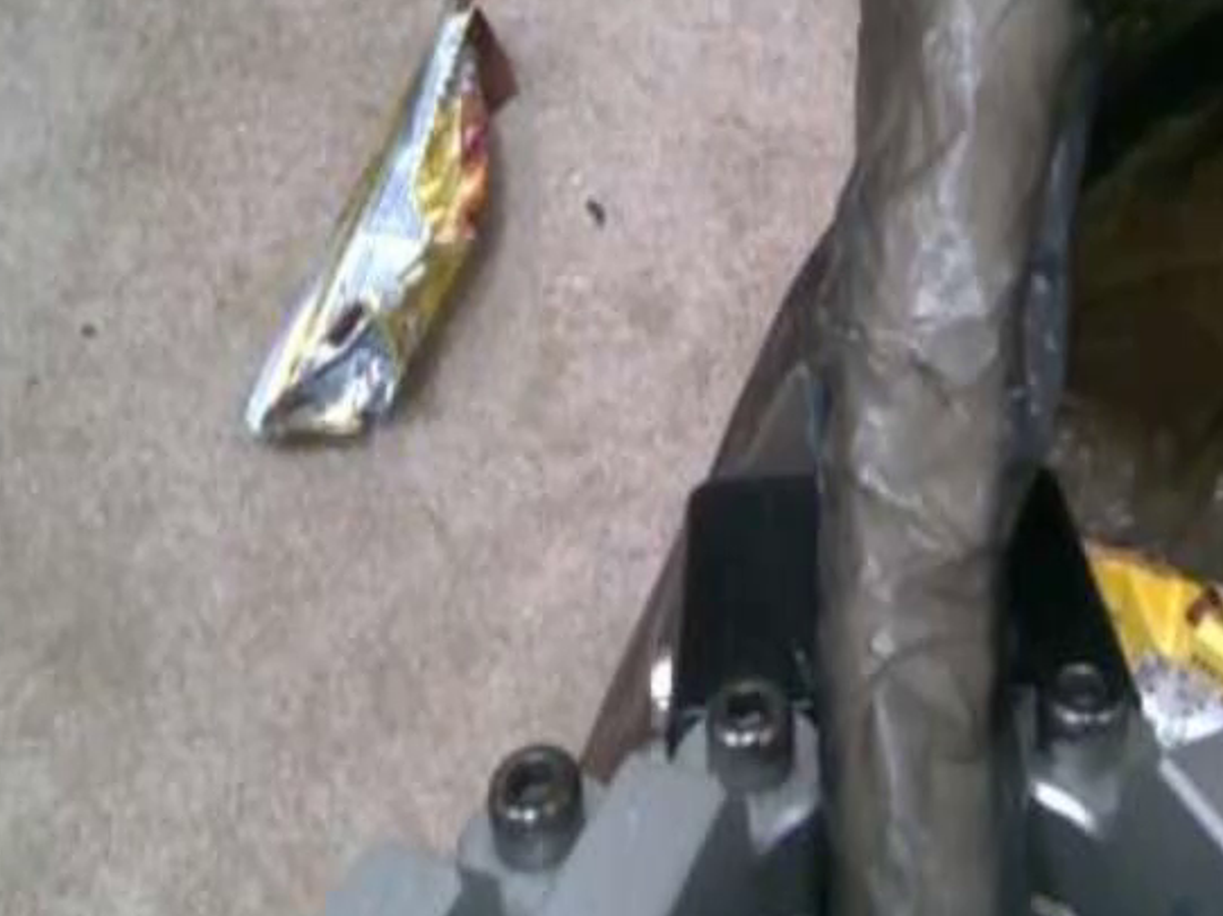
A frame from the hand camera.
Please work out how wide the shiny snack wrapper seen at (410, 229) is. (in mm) about 57 mm
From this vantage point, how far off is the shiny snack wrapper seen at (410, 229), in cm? about 46.9 cm
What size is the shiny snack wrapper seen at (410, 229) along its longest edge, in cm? about 18.7 cm
